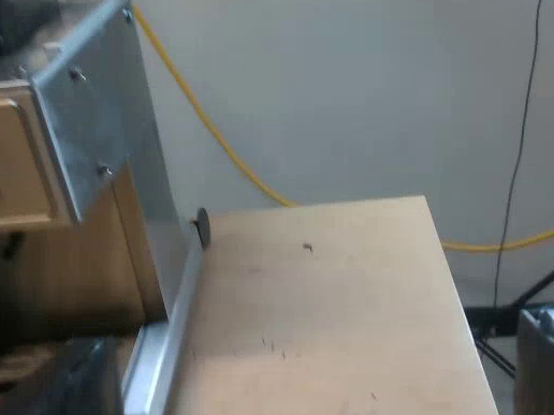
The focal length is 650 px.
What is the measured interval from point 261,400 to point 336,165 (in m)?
0.783

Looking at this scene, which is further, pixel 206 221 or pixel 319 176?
pixel 319 176

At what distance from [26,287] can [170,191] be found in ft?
0.531

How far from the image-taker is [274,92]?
4.038 ft

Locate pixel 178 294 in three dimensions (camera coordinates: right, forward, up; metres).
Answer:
(-0.097, 0.654, -0.086)

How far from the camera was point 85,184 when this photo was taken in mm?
456

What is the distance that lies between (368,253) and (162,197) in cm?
25.9

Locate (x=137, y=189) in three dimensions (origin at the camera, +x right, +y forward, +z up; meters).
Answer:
(-0.118, 0.566, 0.015)

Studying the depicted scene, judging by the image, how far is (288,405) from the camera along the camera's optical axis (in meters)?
0.574

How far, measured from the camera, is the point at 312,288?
71.8 cm

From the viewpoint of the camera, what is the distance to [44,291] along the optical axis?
0.598 metres

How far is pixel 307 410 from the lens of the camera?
56.7 cm

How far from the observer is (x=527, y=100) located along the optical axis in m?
1.238

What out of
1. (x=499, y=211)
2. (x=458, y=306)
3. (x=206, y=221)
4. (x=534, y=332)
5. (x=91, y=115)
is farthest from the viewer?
(x=499, y=211)

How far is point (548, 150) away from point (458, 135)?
0.185 m

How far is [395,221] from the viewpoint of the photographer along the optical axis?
82.0cm

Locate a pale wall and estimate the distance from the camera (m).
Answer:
(361, 69), 1.208 m

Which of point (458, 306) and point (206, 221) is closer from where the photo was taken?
point (458, 306)
